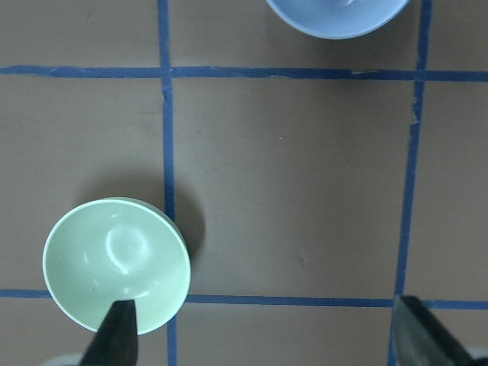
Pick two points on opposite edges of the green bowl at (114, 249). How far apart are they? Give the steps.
Actual size: about 13.4 cm
Edges: (43, 265), (189, 265)
Apparent size = 189 - 43 = 146 px
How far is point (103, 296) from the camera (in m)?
0.430
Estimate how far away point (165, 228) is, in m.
0.414
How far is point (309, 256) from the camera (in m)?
0.441
